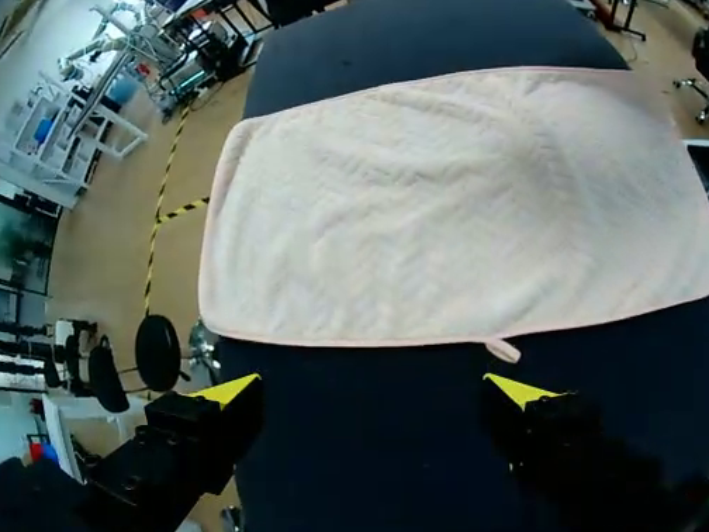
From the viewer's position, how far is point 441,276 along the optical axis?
0.911ft

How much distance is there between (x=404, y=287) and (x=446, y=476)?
0.20 meters

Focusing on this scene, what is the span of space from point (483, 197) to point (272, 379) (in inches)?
11.93

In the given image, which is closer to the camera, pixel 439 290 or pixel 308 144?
pixel 439 290

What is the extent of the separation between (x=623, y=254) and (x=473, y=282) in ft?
0.57

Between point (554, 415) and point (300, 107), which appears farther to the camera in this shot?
point (300, 107)

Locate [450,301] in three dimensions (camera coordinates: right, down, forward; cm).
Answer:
(9.0, 3.4, 26.9)

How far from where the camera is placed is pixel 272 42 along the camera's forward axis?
1.618ft

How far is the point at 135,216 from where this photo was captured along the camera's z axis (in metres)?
1.70

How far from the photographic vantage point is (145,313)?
4.712 feet

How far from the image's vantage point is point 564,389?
214 millimetres

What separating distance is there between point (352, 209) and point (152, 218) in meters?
1.86

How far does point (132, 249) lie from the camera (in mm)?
1621

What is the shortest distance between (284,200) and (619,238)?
39.0 centimetres

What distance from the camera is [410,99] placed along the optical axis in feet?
1.11

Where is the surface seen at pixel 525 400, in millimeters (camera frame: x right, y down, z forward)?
(53, 42, 75)

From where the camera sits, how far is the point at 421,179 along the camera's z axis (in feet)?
1.01

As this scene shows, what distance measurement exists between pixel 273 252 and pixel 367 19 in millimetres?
471

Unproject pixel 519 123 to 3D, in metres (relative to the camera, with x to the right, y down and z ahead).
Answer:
(0.191, -0.168, 0.281)

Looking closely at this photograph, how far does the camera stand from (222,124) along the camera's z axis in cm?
158.6

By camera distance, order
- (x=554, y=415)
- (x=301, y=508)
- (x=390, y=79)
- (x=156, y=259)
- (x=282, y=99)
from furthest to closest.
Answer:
1. (x=156, y=259)
2. (x=282, y=99)
3. (x=390, y=79)
4. (x=301, y=508)
5. (x=554, y=415)

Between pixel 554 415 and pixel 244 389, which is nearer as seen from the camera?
pixel 554 415

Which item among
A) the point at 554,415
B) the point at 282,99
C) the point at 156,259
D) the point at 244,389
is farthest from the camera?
the point at 156,259
